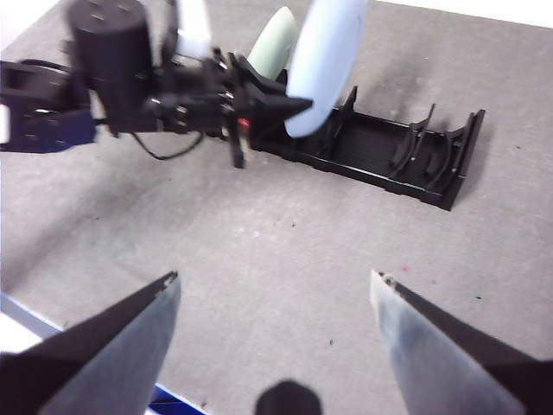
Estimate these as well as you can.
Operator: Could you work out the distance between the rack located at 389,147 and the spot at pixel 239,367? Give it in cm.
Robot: approximately 37.2 centimetres
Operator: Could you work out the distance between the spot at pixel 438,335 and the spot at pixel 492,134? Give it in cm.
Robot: approximately 58.3 centimetres
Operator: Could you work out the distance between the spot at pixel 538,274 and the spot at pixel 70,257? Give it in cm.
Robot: approximately 62.4 centimetres
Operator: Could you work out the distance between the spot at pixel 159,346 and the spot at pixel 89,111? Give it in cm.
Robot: approximately 31.2 centimetres
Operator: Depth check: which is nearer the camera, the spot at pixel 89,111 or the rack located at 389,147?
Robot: the spot at pixel 89,111
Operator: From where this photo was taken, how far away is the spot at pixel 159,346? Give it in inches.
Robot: approximately 4.3 inches
